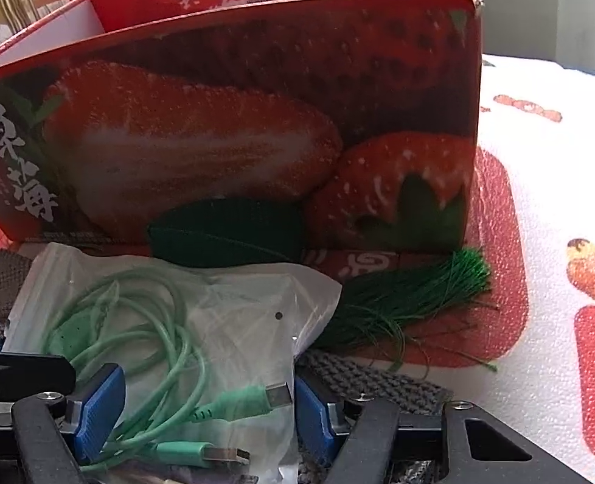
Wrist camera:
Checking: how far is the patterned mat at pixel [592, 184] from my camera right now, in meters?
0.25 m

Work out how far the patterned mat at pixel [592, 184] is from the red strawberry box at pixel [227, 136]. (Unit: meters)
0.23 m

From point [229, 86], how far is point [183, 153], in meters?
0.04 m

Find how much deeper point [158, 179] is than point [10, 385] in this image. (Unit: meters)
0.10 m

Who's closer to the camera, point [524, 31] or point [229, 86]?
point [229, 86]

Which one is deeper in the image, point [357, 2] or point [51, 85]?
point [51, 85]

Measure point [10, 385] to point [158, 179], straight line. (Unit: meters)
0.13 m

